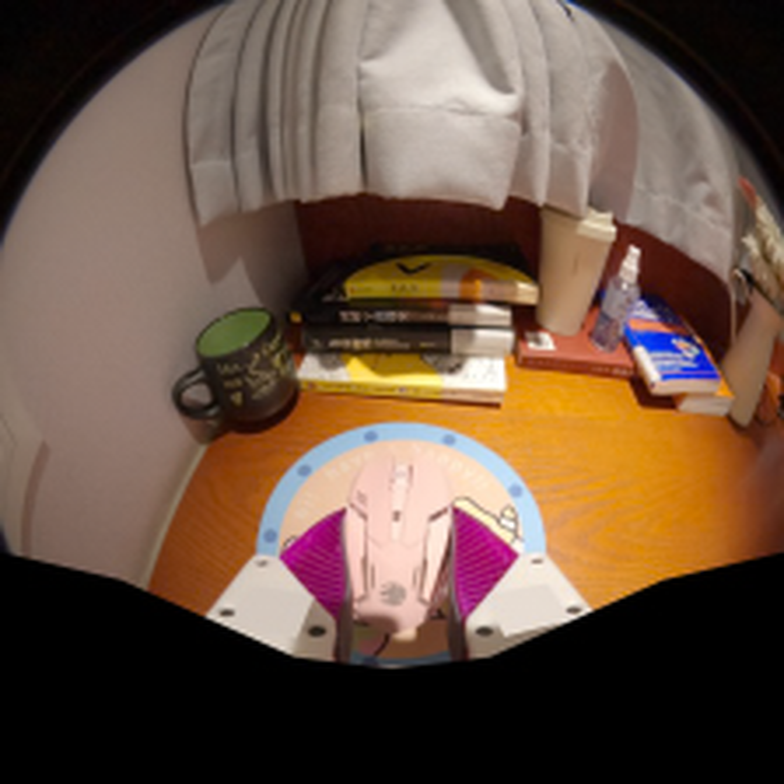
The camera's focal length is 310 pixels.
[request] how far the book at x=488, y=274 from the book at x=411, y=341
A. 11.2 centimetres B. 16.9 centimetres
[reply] A. 11.2 centimetres
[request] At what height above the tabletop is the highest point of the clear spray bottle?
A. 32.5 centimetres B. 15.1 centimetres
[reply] B. 15.1 centimetres
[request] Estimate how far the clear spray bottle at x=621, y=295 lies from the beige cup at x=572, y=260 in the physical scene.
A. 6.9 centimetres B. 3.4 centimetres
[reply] A. 6.9 centimetres
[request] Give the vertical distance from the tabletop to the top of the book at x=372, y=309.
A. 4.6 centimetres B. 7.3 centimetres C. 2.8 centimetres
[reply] B. 7.3 centimetres
